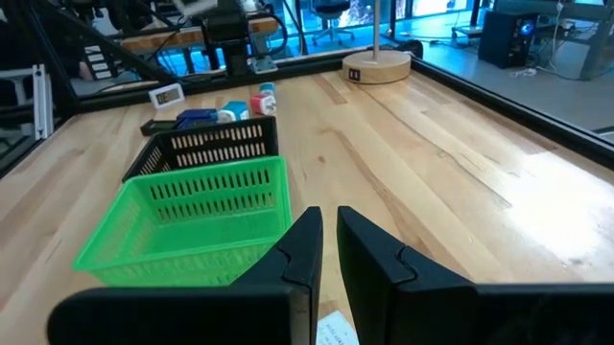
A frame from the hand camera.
| jaw tips to the green basket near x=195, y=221 forward along the tool axis | 18.5 cm |
| left/right shift for the green basket | Left 12.3 cm |
